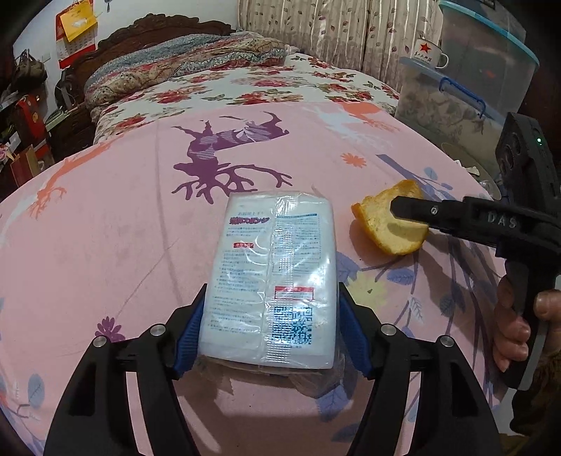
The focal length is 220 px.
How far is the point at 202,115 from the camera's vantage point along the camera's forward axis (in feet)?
1.087

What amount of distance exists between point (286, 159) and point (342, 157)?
0.075 metres

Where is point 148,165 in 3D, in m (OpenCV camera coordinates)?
(-0.150, -0.084, 0.215)

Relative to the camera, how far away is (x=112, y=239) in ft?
0.472

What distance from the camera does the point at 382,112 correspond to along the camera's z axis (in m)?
0.434

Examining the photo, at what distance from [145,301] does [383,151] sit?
34.6 centimetres

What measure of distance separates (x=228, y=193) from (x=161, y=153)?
0.432ft

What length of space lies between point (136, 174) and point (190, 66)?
4.039 ft

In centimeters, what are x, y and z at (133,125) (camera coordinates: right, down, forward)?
(-41.7, -32.2, 46.8)

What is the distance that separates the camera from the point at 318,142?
10.60 inches

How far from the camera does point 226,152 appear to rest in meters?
0.236

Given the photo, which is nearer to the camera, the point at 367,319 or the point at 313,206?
the point at 367,319

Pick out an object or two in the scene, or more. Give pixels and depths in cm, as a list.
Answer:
- sponge pack (274, 274): 9.6 cm

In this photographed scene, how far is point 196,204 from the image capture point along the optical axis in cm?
17.5

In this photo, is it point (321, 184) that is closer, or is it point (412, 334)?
point (412, 334)

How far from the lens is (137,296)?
0.390 ft

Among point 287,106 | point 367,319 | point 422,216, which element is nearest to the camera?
point 367,319

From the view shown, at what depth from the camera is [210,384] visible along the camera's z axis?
93 mm
